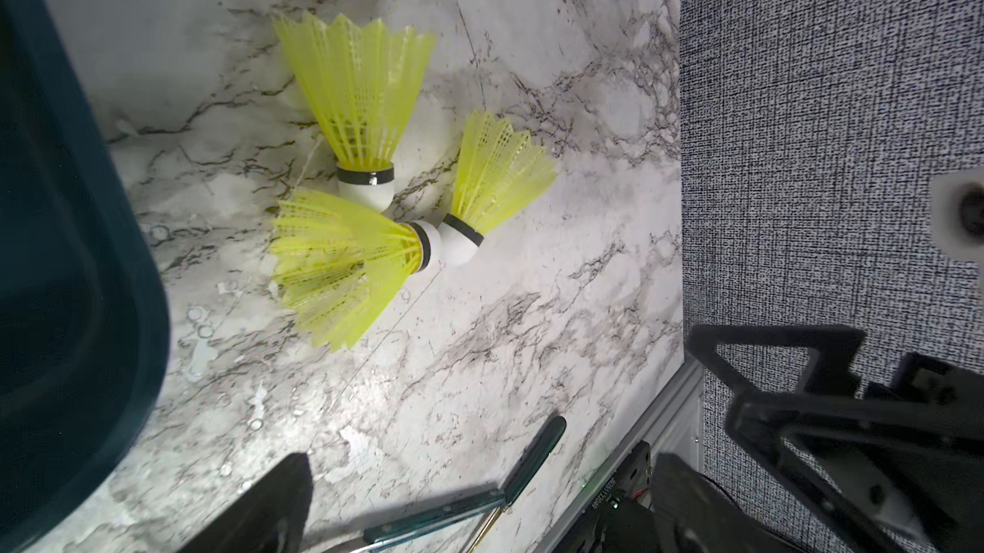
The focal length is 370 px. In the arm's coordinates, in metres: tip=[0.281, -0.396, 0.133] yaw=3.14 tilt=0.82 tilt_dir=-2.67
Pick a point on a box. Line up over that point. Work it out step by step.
Box: at (55, 214)
Spot straight below the gripper: (311, 352)
Error right in the picture: about -0.077 m
Error up in the picture: about 0.063 m
Picture right, in the arm's axes = (cos(yaw), sin(yaw)) = (cos(3.14), sin(3.14)) = (-1.000, 0.002)
Picture up, in the arm's axes = (-sin(yaw), cos(yaw)) = (-0.002, -1.000)
Move = error right * picture right + error up * picture up = -0.077 * (-1.000, 0.002) + 0.063 * (-0.002, -1.000) = (0.077, -0.063) m
New position = tip + move = (0.281, -0.396) + (0.077, -0.063) = (0.358, -0.459) m
Length of the move = sqrt(0.077^2 + (-0.063)^2) = 0.099 m
Lined up before the move (within 0.02 m)? 0.099 >= 0.02, so no
